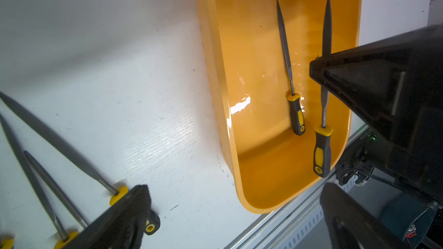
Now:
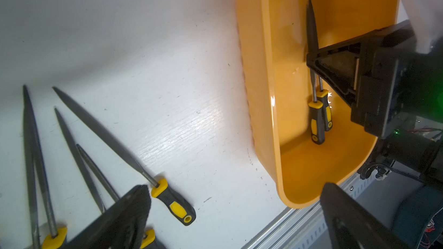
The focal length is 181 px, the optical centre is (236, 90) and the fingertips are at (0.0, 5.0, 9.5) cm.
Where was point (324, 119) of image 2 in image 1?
[296, 123]
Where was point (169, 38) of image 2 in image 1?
[127, 43]
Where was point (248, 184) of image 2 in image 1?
[219, 192]
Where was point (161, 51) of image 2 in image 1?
[119, 56]
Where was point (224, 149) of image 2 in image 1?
[192, 155]
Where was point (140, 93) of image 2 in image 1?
[96, 98]
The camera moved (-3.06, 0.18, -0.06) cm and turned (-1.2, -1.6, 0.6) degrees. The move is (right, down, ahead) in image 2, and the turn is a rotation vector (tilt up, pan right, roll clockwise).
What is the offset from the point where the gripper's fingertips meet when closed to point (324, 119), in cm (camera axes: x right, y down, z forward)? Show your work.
In image 1: (296, 123)
Lens distortion: small
Corrected for the turn = (296, 123) rotated by (1.2, 1.6, -0.6) degrees = (302, 119)
Disparity in x = 302 - 324 = -22 px
Pixels from centre = 302 - 236 = 66 px
Depth = (focal length × move right - pixels from centre × move ahead) / disparity = (181 × (-3.06) - 66 × (-0.06)) / (-22) = (-553.86 - (-3.96)) / (-22) = -549.9 / (-22) = 25.0 cm
Right of the camera = (x - centre x) × depth / focal length = (324 - 236) × 25.0 / 181 = 12.2 cm
Down from the camera = (y - centre y) × depth / focal length = (119 - 90) × 25.0 / 181 = 4.0 cm
Offset = (right, down, depth) - fingertips = (12.2, 4.0, 25.0) - (0.0, 5.0, 9.5) = (12.2, -1.0, 15.5) cm
Between the fingers? no
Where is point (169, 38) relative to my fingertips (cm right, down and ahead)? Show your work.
In image 1: (127, 43)
Lens distortion: small
Corrected for the turn = (127, 43) rotated by (1.2, 1.6, -0.6) degrees = (133, 41)
Disparity in x = 133 - 169 = -36 px
Pixels from centre = 133 - 236 = -103 px
Depth = (focal length × move right - pixels from centre × move ahead) / disparity = (181 × (-3.06) - (-103) × (-0.06)) / (-36) = (-553.86 - 6.18) / (-36) = -560.04 / (-36) = 15.6 cm
Right of the camera ≈ -5.8 cm
Down from the camera ≈ -4.2 cm
Offset = (right, down, depth) - fingertips = (-5.8, -4.2, 15.6) - (0.0, 5.0, 9.5) = (-5.8, -9.2, 6.1) cm
Between the fingers? no
